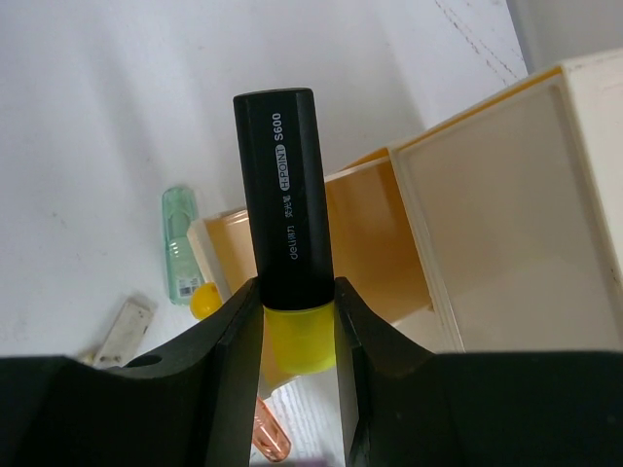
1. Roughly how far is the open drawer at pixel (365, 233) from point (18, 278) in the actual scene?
23.1 cm
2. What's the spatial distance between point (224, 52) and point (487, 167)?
25.6 cm
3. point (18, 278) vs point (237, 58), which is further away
point (237, 58)
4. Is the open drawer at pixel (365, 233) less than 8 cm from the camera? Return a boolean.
false
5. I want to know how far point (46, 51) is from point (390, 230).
26.7 cm
